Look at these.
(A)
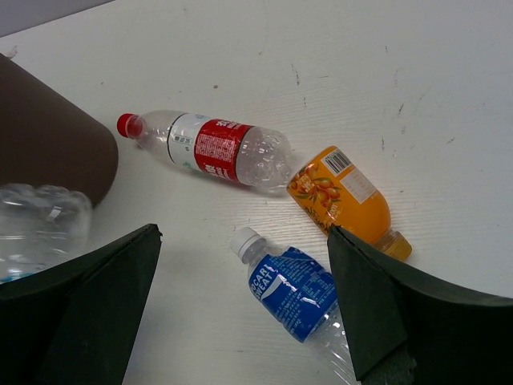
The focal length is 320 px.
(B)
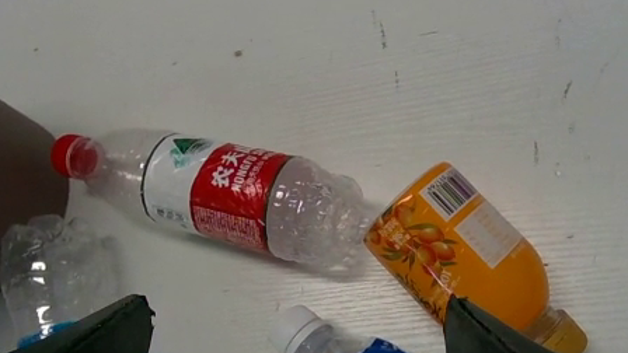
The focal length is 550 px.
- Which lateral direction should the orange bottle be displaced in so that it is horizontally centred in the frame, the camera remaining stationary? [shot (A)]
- left
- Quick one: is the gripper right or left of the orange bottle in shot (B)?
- left
